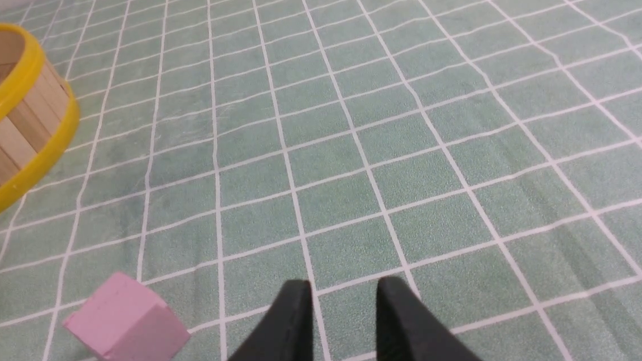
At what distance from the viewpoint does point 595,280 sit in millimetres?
240

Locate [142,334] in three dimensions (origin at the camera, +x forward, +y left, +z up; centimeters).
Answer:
(23.7, 8.2, -7.1)

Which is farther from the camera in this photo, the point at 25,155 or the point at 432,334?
the point at 25,155

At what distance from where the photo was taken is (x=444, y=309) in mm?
245

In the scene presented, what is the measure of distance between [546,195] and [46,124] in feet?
1.197

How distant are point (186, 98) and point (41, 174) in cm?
12.7

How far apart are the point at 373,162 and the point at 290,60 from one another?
0.532ft

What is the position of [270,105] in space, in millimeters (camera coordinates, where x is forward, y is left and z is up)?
(405, 40, 59)

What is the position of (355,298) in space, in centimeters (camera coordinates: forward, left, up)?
(26.1, -1.8, -6.0)

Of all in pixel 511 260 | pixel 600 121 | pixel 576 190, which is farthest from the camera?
pixel 600 121

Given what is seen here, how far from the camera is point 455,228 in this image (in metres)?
0.279

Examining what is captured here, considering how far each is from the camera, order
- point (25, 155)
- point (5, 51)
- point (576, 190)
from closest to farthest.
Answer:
1. point (576, 190)
2. point (25, 155)
3. point (5, 51)

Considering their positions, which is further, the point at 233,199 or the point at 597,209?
the point at 233,199

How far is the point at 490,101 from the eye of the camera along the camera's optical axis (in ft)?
1.149

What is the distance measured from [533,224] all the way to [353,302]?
103mm

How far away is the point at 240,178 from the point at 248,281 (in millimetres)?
88

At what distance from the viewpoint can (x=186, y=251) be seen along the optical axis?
310 mm

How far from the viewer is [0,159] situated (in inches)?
14.60

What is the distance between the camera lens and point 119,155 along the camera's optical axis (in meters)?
0.400

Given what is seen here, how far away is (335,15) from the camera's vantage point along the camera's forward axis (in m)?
0.491

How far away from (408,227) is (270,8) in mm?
337

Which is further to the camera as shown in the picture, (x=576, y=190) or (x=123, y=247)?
(x=123, y=247)

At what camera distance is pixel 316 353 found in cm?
24.3
